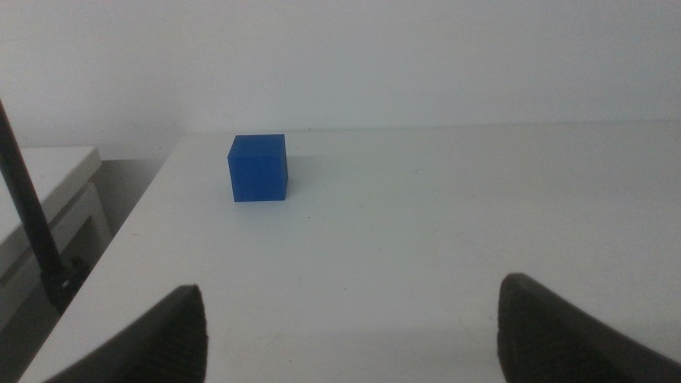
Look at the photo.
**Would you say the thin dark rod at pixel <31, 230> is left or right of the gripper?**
Left.

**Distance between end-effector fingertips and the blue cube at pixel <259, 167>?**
36.7 centimeters.

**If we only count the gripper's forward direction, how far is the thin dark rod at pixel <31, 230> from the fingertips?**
31.0 centimeters.

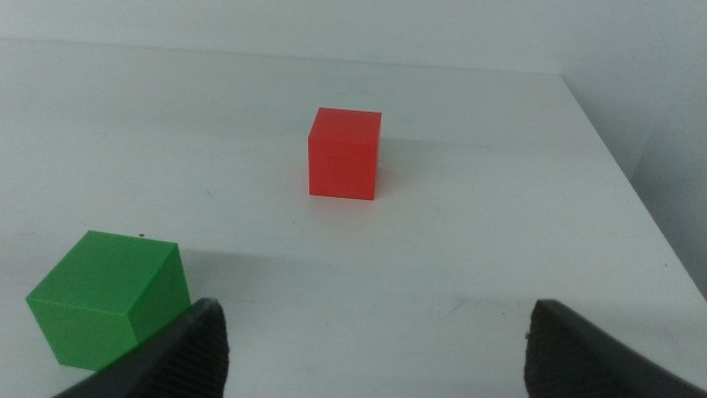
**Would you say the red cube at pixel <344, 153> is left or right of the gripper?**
Left.

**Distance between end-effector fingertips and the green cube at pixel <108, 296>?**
16.5 centimeters.

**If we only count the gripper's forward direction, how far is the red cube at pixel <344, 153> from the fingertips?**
24.7 centimeters.

